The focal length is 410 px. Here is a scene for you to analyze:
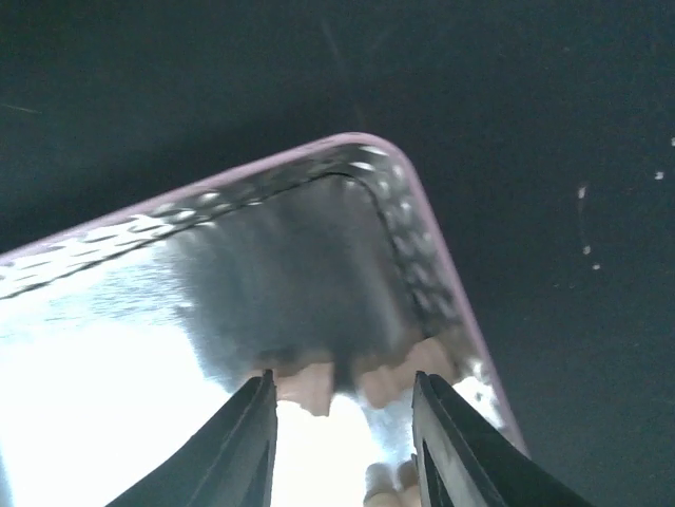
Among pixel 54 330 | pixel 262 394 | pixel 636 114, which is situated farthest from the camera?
pixel 636 114

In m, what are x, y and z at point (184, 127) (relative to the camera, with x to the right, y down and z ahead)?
(-0.048, -0.041, 0.133)

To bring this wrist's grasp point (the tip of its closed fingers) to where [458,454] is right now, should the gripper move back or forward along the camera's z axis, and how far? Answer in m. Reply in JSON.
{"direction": "back", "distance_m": 0.035}

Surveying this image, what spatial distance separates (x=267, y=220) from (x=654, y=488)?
167 mm

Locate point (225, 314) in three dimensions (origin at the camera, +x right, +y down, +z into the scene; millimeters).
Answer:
(-34, 19, 131)

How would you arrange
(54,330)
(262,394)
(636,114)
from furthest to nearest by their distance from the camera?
(636,114), (54,330), (262,394)

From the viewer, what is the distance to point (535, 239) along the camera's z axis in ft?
0.469

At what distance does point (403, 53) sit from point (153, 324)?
0.397 ft

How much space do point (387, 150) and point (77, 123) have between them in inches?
4.06

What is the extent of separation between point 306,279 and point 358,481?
6.8cm

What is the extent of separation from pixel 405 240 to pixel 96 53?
114mm

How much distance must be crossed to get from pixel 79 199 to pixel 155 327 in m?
0.047

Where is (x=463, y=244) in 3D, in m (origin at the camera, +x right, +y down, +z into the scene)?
(0.044, -0.003, 0.141)

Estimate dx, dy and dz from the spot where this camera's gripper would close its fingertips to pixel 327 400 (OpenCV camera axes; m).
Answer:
(-0.004, 0.010, 0.026)

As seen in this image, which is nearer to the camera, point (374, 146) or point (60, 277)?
point (374, 146)

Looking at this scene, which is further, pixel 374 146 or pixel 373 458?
pixel 373 458

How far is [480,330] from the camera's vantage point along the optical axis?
0.141 m

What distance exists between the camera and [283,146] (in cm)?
13.5

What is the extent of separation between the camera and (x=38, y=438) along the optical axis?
12.6 centimetres

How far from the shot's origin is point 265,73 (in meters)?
0.135

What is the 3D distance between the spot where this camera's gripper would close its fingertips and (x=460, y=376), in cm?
3.9

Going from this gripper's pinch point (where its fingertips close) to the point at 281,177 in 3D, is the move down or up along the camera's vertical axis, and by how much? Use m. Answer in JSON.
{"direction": "up", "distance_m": 0.053}

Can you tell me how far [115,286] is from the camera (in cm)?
12.8

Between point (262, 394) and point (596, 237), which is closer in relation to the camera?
point (262, 394)

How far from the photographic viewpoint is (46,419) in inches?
4.97

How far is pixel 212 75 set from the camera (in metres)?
0.134

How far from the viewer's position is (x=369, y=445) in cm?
13.5
